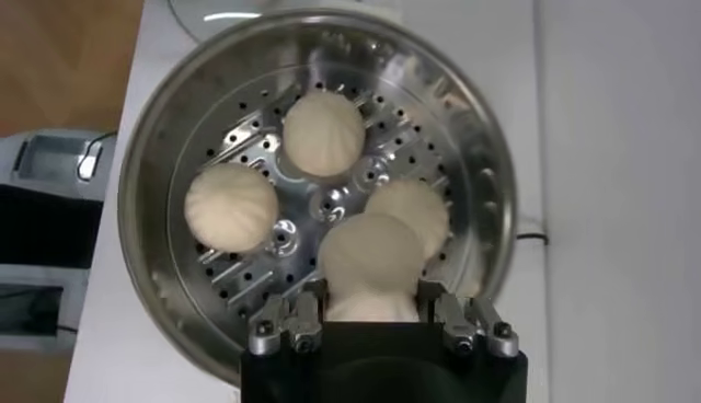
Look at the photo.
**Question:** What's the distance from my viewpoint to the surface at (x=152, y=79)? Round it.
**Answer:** 50 centimeters.

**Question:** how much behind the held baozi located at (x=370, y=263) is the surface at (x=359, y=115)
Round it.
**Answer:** 10 centimeters.

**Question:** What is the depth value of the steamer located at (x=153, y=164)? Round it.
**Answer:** 28 centimeters.

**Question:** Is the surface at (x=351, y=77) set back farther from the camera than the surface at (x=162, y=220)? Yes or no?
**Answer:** Yes.

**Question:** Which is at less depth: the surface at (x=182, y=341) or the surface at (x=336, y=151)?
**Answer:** The surface at (x=182, y=341).

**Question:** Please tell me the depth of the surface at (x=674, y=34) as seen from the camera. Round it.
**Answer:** 35 centimeters.

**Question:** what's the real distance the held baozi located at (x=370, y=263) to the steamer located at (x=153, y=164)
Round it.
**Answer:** 19 centimeters.

